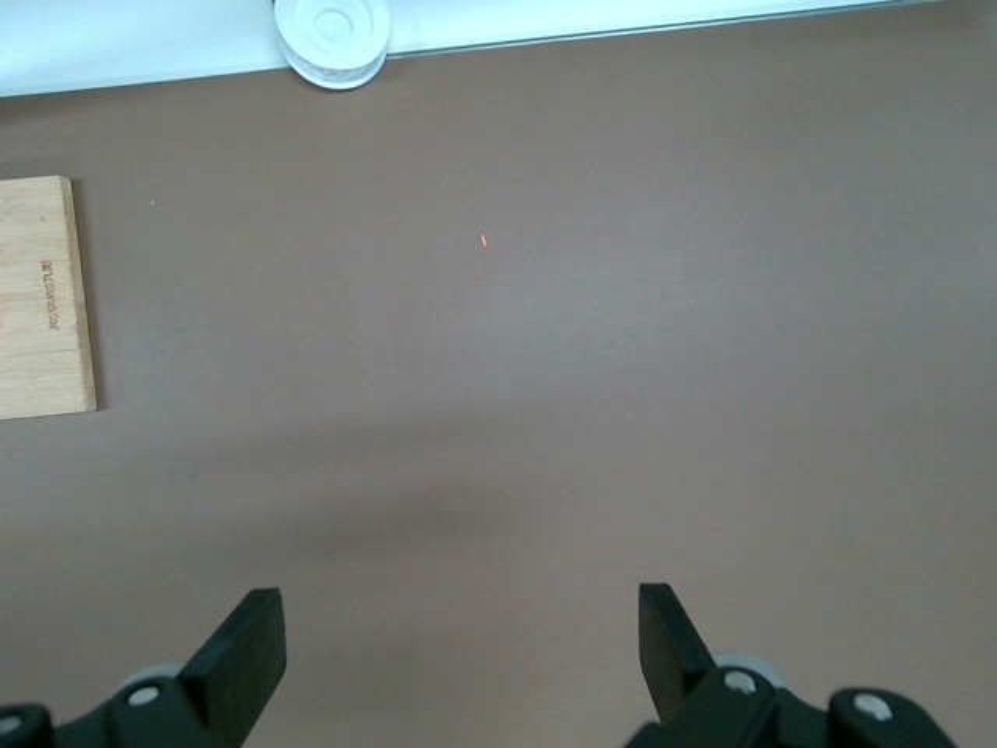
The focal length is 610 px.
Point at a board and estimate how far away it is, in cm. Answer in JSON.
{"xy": [47, 366], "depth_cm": 60.1}
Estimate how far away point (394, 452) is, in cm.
61.4
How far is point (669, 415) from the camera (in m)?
0.610
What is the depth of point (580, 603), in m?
0.615
